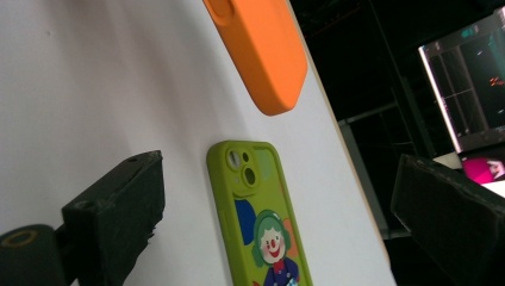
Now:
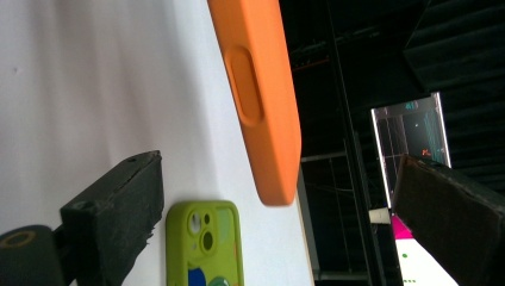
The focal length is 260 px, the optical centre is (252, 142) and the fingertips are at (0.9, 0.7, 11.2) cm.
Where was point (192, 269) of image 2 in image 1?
[238, 200]
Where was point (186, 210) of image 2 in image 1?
[222, 147]
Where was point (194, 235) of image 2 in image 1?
[235, 169]
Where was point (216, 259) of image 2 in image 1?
[261, 193]
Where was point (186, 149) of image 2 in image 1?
[207, 105]
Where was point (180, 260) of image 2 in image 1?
[225, 191]
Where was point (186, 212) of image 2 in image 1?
[223, 149]
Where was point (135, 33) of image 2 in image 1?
out of view
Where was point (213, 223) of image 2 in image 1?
[253, 161]
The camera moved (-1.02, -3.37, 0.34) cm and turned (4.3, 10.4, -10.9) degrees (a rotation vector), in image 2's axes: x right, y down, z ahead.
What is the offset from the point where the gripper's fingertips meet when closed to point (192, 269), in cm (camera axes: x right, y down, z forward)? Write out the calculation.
Match in image 1: (238, 200)
Lens distortion: small
Without the rotation = (238, 200) rotated by (-4.3, -10.4, 10.9) degrees = (176, 214)
Parallax in y = 214 − 269 = -55 px
Pixels from centre = 214 − 142 = 72 px
Depth = (focal length × move down − pixels from centre × move ahead) ÷ parallax = (260 × (-3.37) − 72 × 0.34) ÷ (-55) = (-876.2 − 24.48) ÷ (-55) = -900.68 ÷ (-55) = 16.4 cm
Right of the camera = (x − centre x) × depth ÷ focal length = (192 − 252) × 16.4 ÷ 260 = -3.8 cm
Down from the camera = (y − centre y) × depth ÷ focal length = (269 − 142) × 16.4 ÷ 260 = 8.0 cm
Offset = (right, down, depth) − fingertips = (-3.8, 8.0, 16.4) − (0.9, 0.7, 11.2) = (-4.7, 7.3, 5.2) cm
Between the fingers? no
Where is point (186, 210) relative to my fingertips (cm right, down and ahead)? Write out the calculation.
Match in image 1: (222, 147)
Lens distortion: small
Without the rotation = (222, 147) rotated by (-4.3, -10.4, 10.9) degrees = (170, 156)
Parallax in y = 156 − 210 = -54 px
Pixels from centre = 156 − 142 = 14 px
Depth = (focal length × move down − pixels from centre × move ahead) ÷ parallax = (260 × (-3.37) − 14 × 0.34) ÷ (-54) = (-876.2 − 4.76) ÷ (-54) = -880.96 ÷ (-54) = 16.3 cm
Right of the camera = (x − centre x) × depth ÷ focal length = (186 − 252) × 16.3 ÷ 260 = -4.1 cm
Down from the camera = (y − centre y) × depth ÷ focal length = (210 − 142) × 16.3 ÷ 260 = 4.3 cm
Offset = (right, down, depth) − fingertips = (-4.1, 4.3, 16.3) − (0.9, 0.7, 11.2) = (-5.0, 3.6, 5.1) cm
Between the fingers? no
